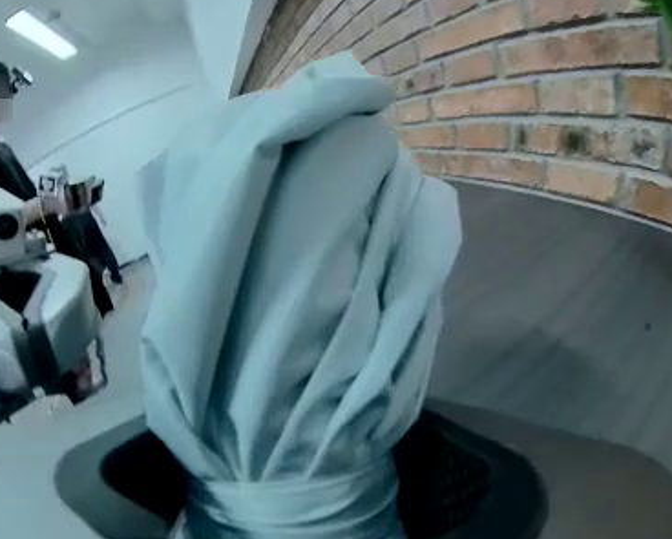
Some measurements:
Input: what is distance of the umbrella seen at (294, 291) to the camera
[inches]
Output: 2.4 in from the camera.
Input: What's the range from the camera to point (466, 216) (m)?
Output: Maybe 0.413 m.
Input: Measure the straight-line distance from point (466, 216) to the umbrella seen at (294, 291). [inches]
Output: Close to 16.5 in.
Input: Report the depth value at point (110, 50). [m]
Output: That's 2.228 m.
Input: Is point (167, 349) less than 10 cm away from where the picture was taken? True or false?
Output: true
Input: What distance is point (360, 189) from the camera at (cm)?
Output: About 6.7 cm from the camera.
